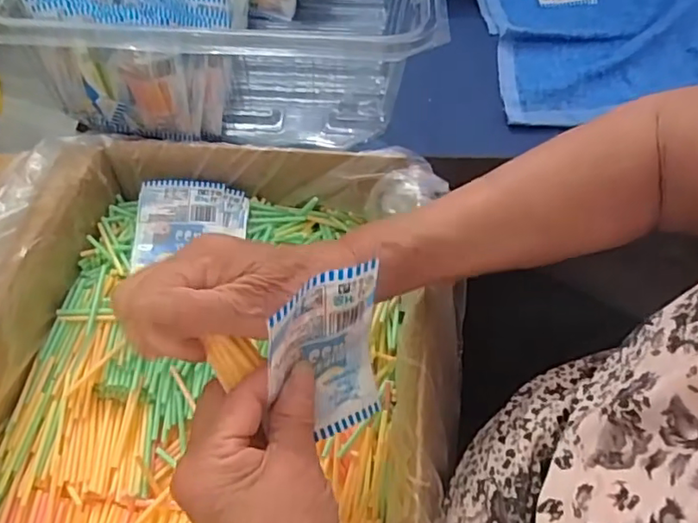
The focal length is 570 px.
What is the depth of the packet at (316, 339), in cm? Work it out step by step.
Edge pixels: (321, 273), (325, 440)
Physical span: about 8.4 cm
Span in the image = sqrt((325 - 321)^2 + (440 - 273)^2) = 167 px
Depth = focal length * physical span / span in the image = 570 * 8.4 / 167 = 28.7 cm
